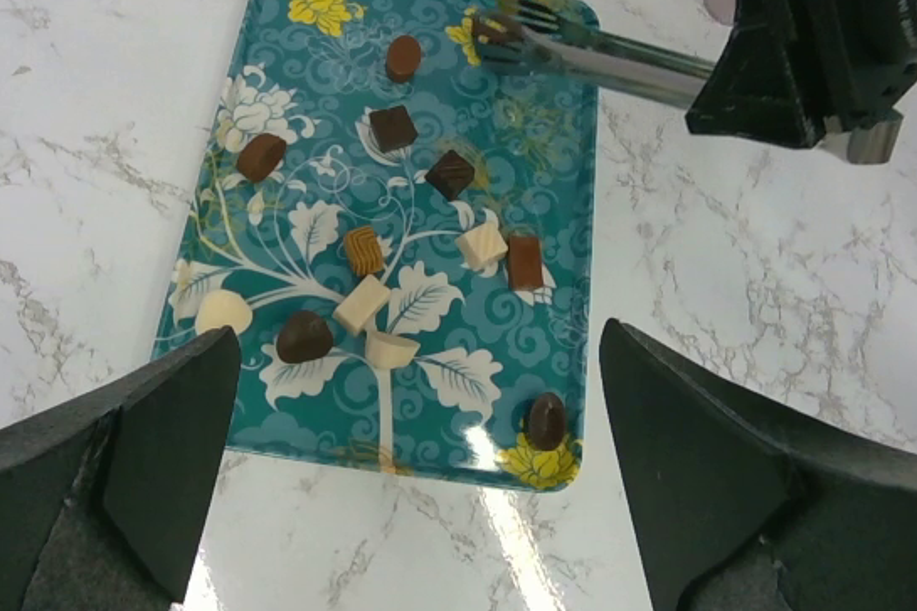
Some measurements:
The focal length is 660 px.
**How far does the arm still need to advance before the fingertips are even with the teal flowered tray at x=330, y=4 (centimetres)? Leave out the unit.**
38.4

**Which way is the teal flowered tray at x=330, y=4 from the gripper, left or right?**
left

